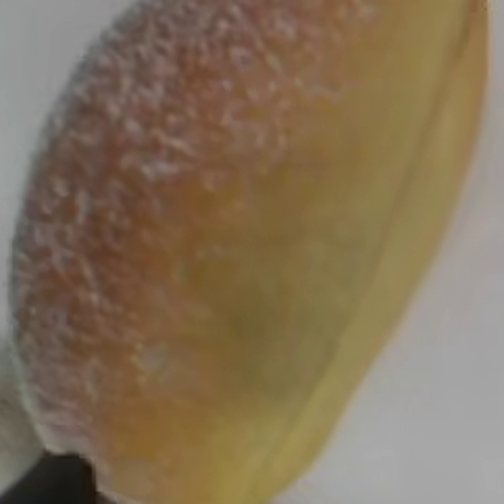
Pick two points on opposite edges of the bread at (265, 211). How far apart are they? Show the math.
Real size ≈ 5.8 cm
Endpoints: (59, 104), (412, 288)
Size in the image = √((412 − 59)² + (288 − 104)²) = 398 px
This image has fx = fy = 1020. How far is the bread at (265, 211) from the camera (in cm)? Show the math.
Distance from the camera = focal length × real size ÷ size in the image = 1020 × 5.8 ÷ 398 = 14.9 cm
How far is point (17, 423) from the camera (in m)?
0.204
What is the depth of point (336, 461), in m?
0.229
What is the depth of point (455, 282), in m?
0.203
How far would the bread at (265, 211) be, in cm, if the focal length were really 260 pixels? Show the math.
Distance from the camera = focal length × real size ÷ size in the image = 260 × 5.8 ÷ 398 = 3.8 cm
